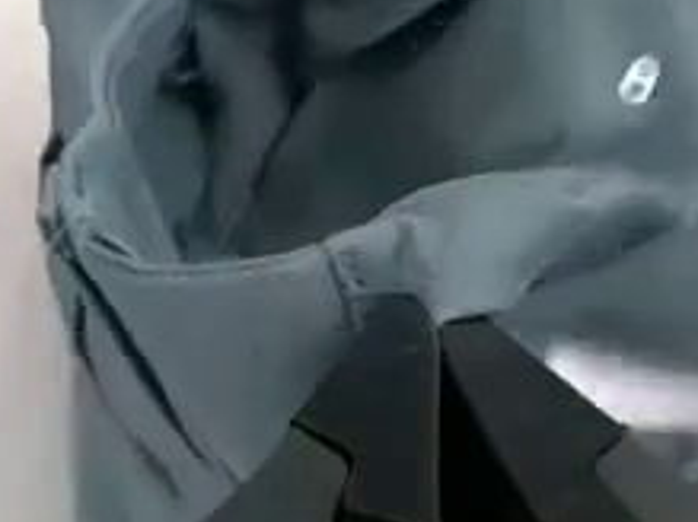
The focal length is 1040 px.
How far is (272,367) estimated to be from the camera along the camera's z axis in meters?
0.131

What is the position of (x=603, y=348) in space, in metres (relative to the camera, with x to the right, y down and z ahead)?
(0.111, 0.037, 0.459)

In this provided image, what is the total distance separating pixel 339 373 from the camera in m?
0.086

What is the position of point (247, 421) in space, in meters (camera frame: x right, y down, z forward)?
(-0.013, 0.020, 0.134)

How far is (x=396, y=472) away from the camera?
7.0 cm

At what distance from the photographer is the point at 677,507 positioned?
6.6 centimetres

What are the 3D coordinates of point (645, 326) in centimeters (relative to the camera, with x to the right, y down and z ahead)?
(12.9, 2.7, 45.8)

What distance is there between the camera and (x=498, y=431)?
0.255ft

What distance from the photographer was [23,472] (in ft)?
1.235

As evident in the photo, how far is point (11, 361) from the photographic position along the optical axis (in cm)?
38.9

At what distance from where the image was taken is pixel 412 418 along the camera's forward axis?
7.8cm

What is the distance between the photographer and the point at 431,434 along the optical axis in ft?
0.251
